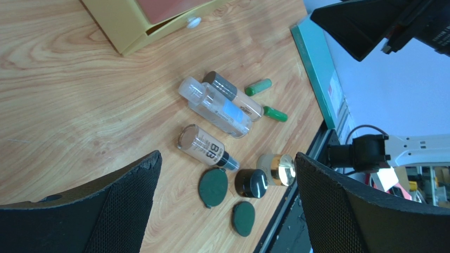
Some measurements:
<question>If the right half of the photo were blacked out, could you still see the part of the drawer box at (119, 16)?</question>
<answer>yes</answer>
<question>If the drawer box at (119, 16) were pushed to the left in the image, would it end up nearer the photo's centre?</question>
<answer>no</answer>
<question>From the camera's view, if a tape measure were pulled out from the gripper to reach the small knob at (191, 25), which way would it extend, right or left?</question>
<answer>left</answer>
